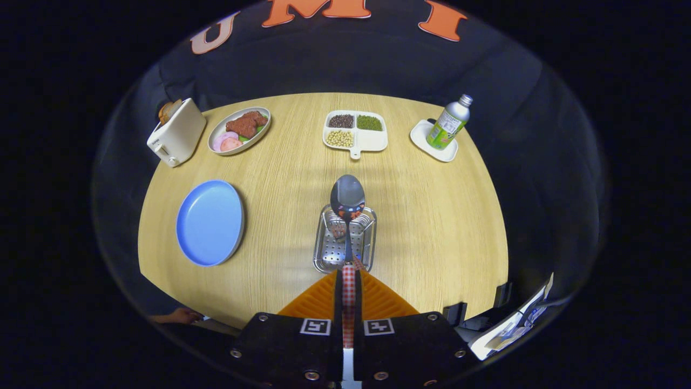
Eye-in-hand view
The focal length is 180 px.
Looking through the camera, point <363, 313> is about 76 millimetres away.
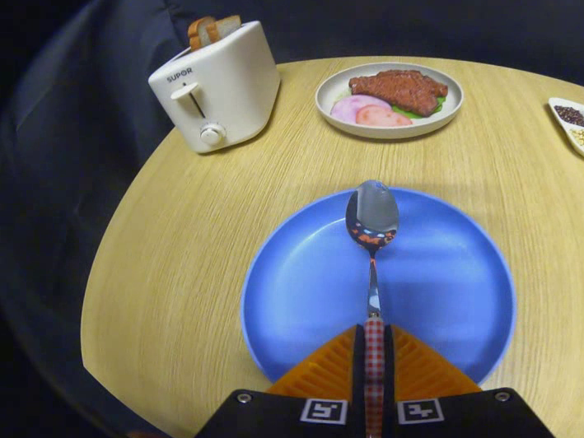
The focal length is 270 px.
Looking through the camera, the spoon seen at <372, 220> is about 181 millimetres away.
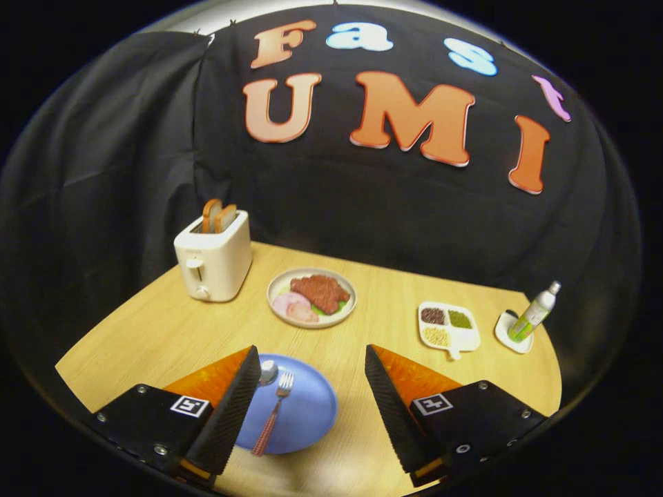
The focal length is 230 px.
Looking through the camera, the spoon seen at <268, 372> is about 284 millimetres away.
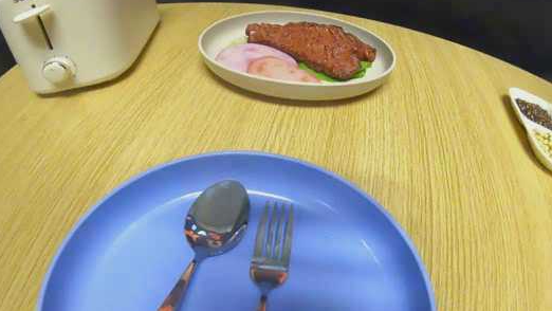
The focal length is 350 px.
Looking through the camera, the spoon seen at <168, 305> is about 144 millimetres away.
